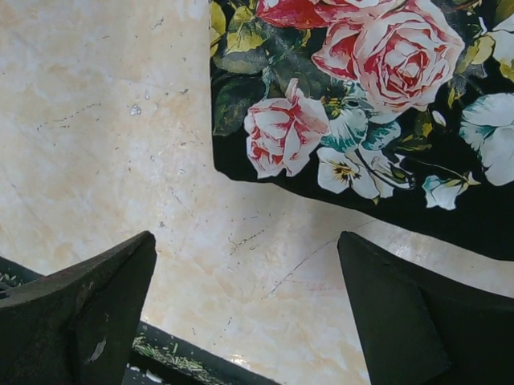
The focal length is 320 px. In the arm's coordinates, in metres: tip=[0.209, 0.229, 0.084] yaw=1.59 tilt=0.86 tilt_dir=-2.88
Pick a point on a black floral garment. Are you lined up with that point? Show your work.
Black floral garment: at (366, 106)
Where the gripper would land if lowered straight down: (278, 219)
Error right in the picture ~ 0.054 m
Error up in the picture ~ 0.069 m
Picture right, in the arm's axes = (cos(yaw), sin(yaw)) = (cos(1.59), sin(1.59)) = (-0.019, 1.000)
Picture up, in the arm's axes = (-sin(yaw), cos(yaw)) = (-1.000, -0.019)
Move = error right * picture right + error up * picture up = 0.054 * (-0.019, 1.000) + 0.069 * (-1.000, -0.019) = (-0.070, 0.053) m
Target = tip + move = (0.209, 0.229) + (-0.070, 0.053) = (0.139, 0.282) m
Length of the move = sqrt((-0.070)**2 + 0.053**2) = 0.088 m
Lined up (within 0.02 m)? 0.088 >= 0.02, so no
